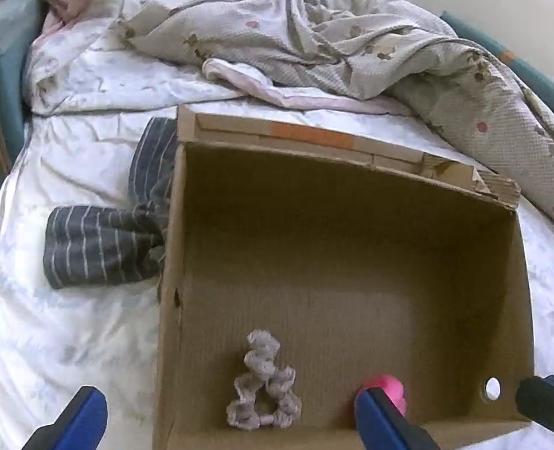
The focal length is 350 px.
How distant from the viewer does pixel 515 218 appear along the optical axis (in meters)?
0.265

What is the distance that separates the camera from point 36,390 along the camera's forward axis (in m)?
0.211

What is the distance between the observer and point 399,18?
0.672m

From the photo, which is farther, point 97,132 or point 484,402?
point 97,132

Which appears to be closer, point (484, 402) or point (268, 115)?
point (484, 402)

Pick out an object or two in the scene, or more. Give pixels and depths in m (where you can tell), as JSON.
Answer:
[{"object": "crumpled quilt", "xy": [350, 34], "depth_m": 0.697}, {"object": "grey scrunchie", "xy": [264, 390], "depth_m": 0.251}, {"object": "pink soft toy", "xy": [390, 390]}, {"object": "open cardboard box", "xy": [350, 177], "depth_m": 0.247}, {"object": "striped dark garment", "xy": [109, 241], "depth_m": 0.303}]

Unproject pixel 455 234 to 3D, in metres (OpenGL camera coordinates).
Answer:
(0.178, -0.003, -0.322)

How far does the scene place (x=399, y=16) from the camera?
676 mm

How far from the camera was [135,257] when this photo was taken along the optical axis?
0.308 meters

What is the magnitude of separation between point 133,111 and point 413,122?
568 millimetres

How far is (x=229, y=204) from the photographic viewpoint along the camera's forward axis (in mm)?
284

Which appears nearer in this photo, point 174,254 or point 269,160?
point 174,254

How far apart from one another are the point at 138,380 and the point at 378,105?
26.95 inches

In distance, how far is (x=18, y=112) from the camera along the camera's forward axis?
417 millimetres

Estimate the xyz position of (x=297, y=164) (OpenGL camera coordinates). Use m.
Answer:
(0.014, 0.040, -0.233)

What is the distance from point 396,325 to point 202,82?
0.545m

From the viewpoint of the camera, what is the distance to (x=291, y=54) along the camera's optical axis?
2.255 feet

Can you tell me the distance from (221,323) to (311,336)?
0.077 meters
